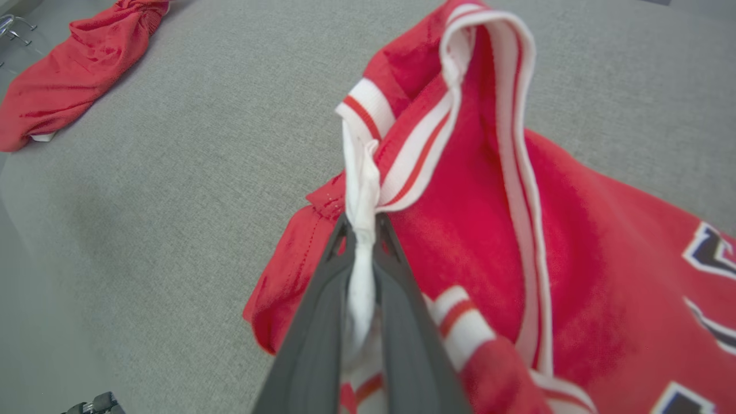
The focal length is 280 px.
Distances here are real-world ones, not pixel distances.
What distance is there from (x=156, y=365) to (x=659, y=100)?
36.4cm

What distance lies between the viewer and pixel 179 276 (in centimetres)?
18.7

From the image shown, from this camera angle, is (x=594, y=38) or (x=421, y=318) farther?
(x=594, y=38)

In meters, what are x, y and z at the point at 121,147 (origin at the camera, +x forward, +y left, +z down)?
(0.253, 0.227, -0.052)

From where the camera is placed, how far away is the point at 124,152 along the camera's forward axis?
0.819 feet

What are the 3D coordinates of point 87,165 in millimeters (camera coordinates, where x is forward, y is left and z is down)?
(258, 268, -36)

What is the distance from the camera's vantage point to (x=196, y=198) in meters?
0.207

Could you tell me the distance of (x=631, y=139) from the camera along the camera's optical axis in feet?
0.532

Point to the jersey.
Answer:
[489, 230]

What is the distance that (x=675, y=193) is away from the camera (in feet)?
0.470

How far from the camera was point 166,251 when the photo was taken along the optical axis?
197mm

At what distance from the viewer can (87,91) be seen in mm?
291

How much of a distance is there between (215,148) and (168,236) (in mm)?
75

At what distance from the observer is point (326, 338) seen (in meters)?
0.061

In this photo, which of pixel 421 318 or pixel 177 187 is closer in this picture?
pixel 421 318

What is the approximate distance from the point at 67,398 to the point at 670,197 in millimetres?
397

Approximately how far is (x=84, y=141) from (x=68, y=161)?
0.025 metres

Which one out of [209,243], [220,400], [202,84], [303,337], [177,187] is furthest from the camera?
[202,84]
